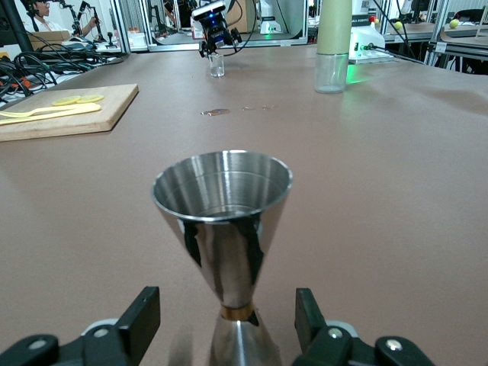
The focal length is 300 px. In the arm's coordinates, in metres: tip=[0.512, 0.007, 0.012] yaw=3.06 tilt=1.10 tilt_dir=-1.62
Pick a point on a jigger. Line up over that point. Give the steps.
Jigger: pixel (221, 200)
Going straight down, the gripper lands at: (227, 297)
Error right in the image ≈ 0.006 m (as if seen from straight overhead; perspective puts the point's pixel left of the landing spot)
Error up in the image ≈ -0.010 m (as if seen from straight overhead; perspective puts the point's pixel above the landing spot)
Image right, in the arm's axes = (cos(yaw), sin(yaw)) = (cos(3.06), sin(3.06)) = (-0.997, 0.082)
Image up, in the arm's axes = (-sin(yaw), cos(yaw)) = (-0.082, -0.997)
Move = error right · image right + error up · image up = 0.006 · (-0.997, 0.082) + (-0.010) · (-0.082, -0.997) = (-0.005, 0.010) m
Target = tip + move = (0.512, 0.007) + (-0.005, 0.010) = (0.507, 0.017) m
Length of the move = √((-0.005)² + 0.010²) = 0.011 m
Lined up to begin with (within 0.02 m)? 0.011 < 0.02, so yes
